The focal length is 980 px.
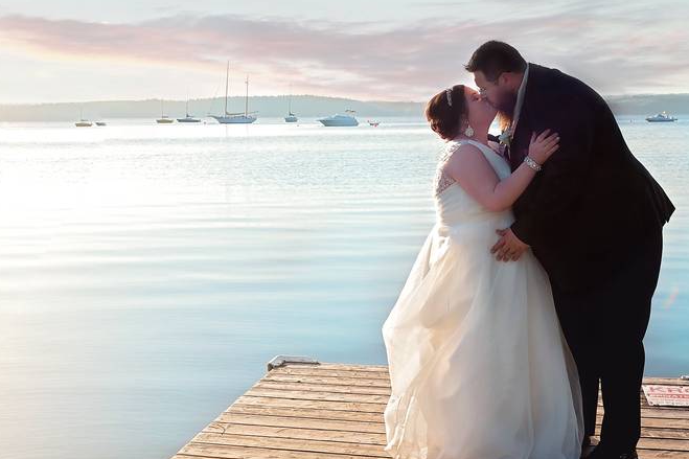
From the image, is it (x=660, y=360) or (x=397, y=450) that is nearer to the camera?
(x=397, y=450)

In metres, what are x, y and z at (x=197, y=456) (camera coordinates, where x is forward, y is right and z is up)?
(4.98, -0.75, -1.15)

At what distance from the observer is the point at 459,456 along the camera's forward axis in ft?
15.7

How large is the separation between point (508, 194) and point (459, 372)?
90cm

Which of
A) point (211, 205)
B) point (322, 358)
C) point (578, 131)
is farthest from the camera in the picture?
point (211, 205)

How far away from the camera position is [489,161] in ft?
15.8

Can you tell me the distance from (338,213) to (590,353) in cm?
1789

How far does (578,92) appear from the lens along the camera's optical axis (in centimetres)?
461

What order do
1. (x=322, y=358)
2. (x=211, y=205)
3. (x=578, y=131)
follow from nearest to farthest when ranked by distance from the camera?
1. (x=578, y=131)
2. (x=322, y=358)
3. (x=211, y=205)

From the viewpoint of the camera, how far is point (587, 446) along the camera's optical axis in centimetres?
506

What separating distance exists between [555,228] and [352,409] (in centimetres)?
185

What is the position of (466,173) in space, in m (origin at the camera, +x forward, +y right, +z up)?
(4.79, 0.60, 0.28)

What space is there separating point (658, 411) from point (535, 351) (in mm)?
1430

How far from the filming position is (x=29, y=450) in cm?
701

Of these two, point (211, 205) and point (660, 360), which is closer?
point (660, 360)

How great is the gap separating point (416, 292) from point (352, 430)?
3.11 feet

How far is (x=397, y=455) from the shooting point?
4.91 m

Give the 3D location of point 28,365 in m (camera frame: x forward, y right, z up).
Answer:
(9.48, -3.08, -1.32)

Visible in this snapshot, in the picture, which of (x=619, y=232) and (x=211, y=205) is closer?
(x=619, y=232)

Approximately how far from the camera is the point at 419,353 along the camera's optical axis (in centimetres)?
494

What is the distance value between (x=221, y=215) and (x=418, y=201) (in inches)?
221

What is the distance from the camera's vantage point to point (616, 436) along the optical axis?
481 cm

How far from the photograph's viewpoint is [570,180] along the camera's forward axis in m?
4.60
